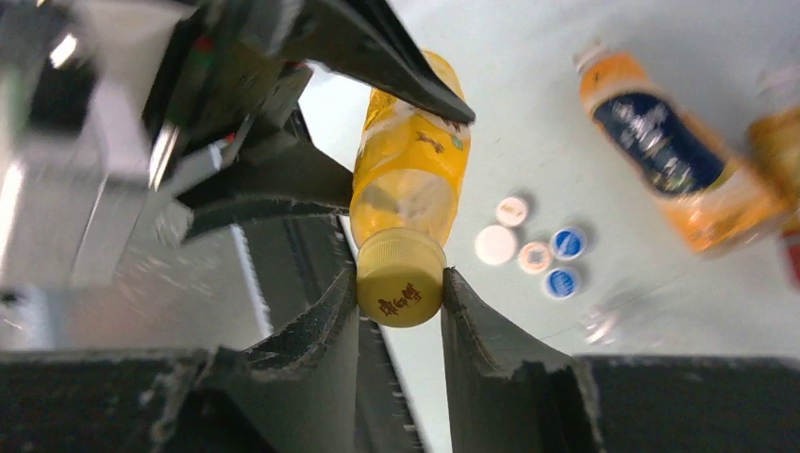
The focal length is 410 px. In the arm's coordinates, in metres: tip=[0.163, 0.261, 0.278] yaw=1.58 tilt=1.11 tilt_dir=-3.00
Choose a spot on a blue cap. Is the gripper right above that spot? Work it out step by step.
Blue cap: pixel (559, 283)
Where the gripper would land: (476, 297)
Error right in the image ≈ 0.077 m
Error up in the image ≈ 0.010 m
Image right, in the arm's axes = (cos(yaw), sin(yaw)) = (cos(1.58), sin(1.58)) = (-0.009, 1.000)
Image up, in the arm's axes = (-sin(yaw), cos(yaw)) = (-1.000, -0.009)
Move = error right * image right + error up * image up = 0.077 * (-0.009, 1.000) + 0.010 * (-1.000, -0.009) = (-0.011, 0.077) m
Target = tip + move = (0.163, 0.261) + (-0.011, 0.077) = (0.152, 0.338) m
Distance to move = sqrt((-0.011)^2 + 0.077^2) = 0.078 m
Lined up (within 0.02 m)? 0.078 >= 0.02, so no
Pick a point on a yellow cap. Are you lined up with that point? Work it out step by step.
Yellow cap: pixel (401, 261)
Where the gripper would land: (476, 297)
Error right in the image ≈ 0.006 m (measured parallel to the ground, though from here the point appears left of the landing spot)
Error up in the image ≈ 0.002 m
Image right, in the arm's axes = (cos(yaw), sin(yaw)) = (cos(1.58), sin(1.58)) = (-0.009, 1.000)
Image up, in the arm's axes = (-sin(yaw), cos(yaw)) = (-1.000, -0.009)
Move = error right * image right + error up * image up = 0.006 * (-0.009, 1.000) + 0.002 * (-1.000, -0.009) = (-0.002, 0.006) m
Target = tip + move = (0.163, 0.261) + (-0.002, 0.006) = (0.161, 0.267) m
Distance to move = sqrt((-0.002)^2 + 0.006^2) = 0.006 m
Lined up (within 0.02 m)? 0.006 < 0.02, so yes
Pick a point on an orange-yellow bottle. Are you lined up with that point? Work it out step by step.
Orange-yellow bottle: pixel (721, 205)
Where the gripper would land: (476, 297)
Error right in the image ≈ 0.194 m
Error up in the image ≈ 0.063 m
Image right, in the arm's axes = (cos(yaw), sin(yaw)) = (cos(1.58), sin(1.58)) = (-0.009, 1.000)
Image up, in the arm's axes = (-sin(yaw), cos(yaw)) = (-1.000, -0.009)
Move = error right * image right + error up * image up = 0.194 * (-0.009, 1.000) + 0.063 * (-1.000, -0.009) = (-0.065, 0.193) m
Target = tip + move = (0.163, 0.261) + (-0.065, 0.193) = (0.098, 0.454) m
Distance to move = sqrt((-0.065)^2 + 0.193^2) = 0.204 m
Lined up (within 0.02 m)? 0.204 >= 0.02, so no
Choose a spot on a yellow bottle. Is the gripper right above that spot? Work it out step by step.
Yellow bottle: pixel (415, 145)
Where the gripper would land: (476, 297)
Error right in the image ≈ 0.003 m
Error up in the image ≈ 0.054 m
Image right, in the arm's axes = (cos(yaw), sin(yaw)) = (cos(1.58), sin(1.58)) = (-0.009, 1.000)
Image up, in the arm's axes = (-sin(yaw), cos(yaw)) = (-1.000, -0.009)
Move = error right * image right + error up * image up = 0.003 * (-0.009, 1.000) + 0.054 * (-1.000, -0.009) = (-0.054, 0.003) m
Target = tip + move = (0.163, 0.261) + (-0.054, 0.003) = (0.109, 0.264) m
Distance to move = sqrt((-0.054)^2 + 0.003^2) = 0.054 m
Lined up (within 0.02 m)? 0.054 >= 0.02, so no
